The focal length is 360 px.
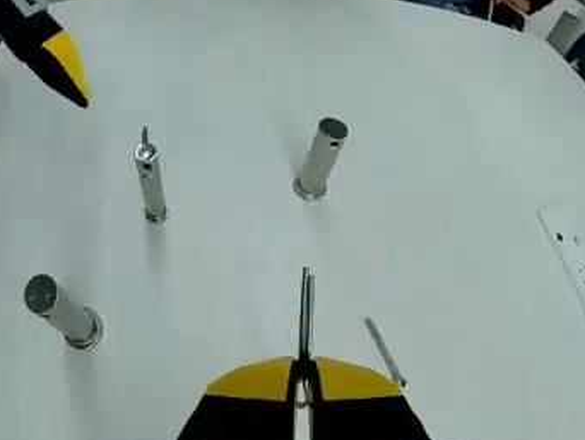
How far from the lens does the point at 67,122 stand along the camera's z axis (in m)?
0.26

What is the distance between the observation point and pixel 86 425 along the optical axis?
0.522 ft

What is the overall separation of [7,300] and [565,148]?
66.5 centimetres

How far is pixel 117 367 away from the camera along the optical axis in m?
0.18

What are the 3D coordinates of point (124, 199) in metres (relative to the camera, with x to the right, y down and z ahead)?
(-0.120, -0.014, 0.240)

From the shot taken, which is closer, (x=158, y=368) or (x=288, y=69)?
(x=158, y=368)

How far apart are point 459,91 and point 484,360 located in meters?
0.34

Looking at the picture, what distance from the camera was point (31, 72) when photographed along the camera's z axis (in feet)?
0.94

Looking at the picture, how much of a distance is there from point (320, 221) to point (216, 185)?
0.08 metres

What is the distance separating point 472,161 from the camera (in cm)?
34.5

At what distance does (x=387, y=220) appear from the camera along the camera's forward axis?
0.28 meters

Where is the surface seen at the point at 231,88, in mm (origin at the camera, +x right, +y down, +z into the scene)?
(-57, -124, 323)

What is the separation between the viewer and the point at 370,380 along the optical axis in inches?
3.77

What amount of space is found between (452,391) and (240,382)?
18.9cm

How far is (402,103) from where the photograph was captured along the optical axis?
0.37 metres

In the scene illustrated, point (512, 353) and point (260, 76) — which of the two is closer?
point (512, 353)
